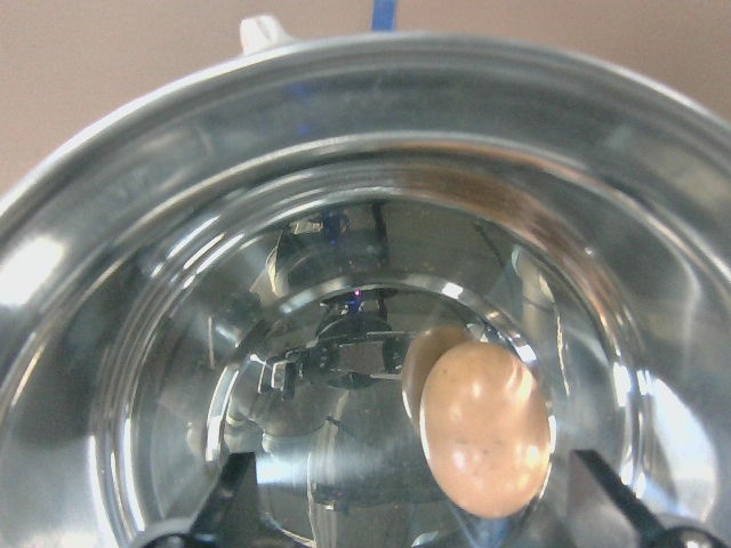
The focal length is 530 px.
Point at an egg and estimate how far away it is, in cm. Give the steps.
Position in the image: (483, 413)
Edge pixels: (481, 343), (489, 518)
Size in pixels = √((489 - 481)² + (518 - 343)²) = 175 px
True size ≈ 5.5 cm
Distance from the camera = focal length × true size / size in pixels = 530 × 5.5 / 175 = 16.7 cm
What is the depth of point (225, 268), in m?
0.193
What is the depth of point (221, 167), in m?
0.120
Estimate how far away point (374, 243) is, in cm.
21.0
